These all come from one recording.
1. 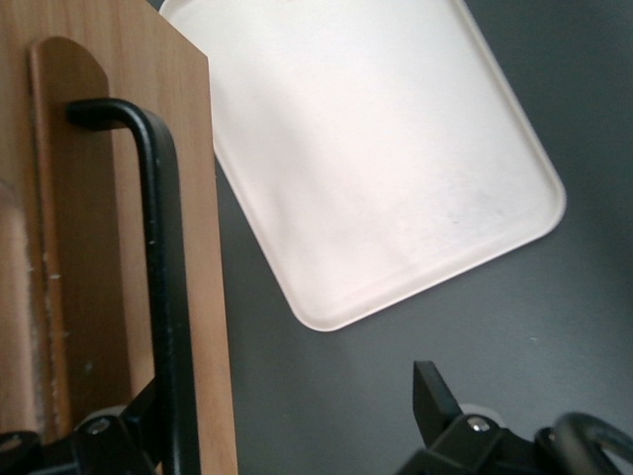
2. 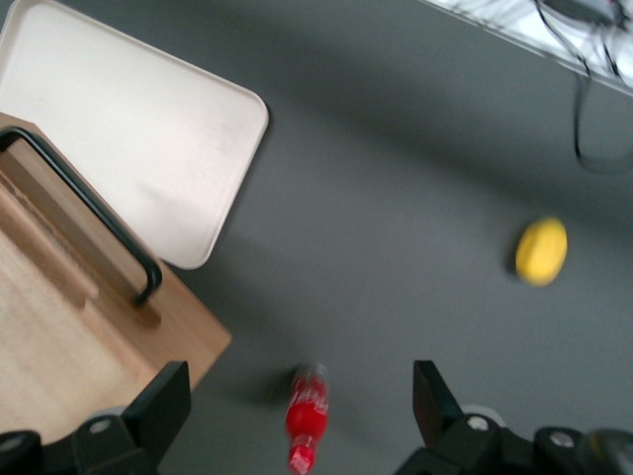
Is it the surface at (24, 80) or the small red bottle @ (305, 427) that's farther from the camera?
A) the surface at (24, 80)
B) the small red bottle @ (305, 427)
A
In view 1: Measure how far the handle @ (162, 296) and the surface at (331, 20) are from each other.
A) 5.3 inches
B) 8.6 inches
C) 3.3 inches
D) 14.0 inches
D
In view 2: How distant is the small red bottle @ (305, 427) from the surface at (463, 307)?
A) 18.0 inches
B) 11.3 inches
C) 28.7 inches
B
